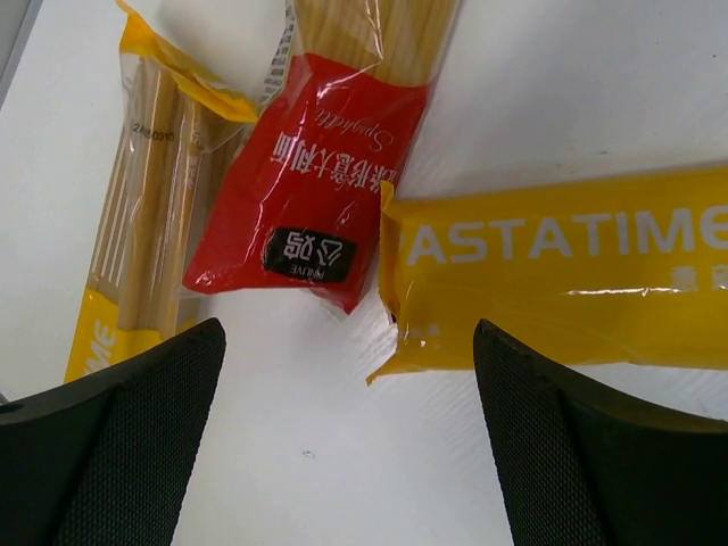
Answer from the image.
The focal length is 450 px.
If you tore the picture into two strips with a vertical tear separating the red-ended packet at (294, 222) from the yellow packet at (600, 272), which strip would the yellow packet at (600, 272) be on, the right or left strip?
Right.
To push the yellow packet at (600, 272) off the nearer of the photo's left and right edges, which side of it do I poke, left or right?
Left.
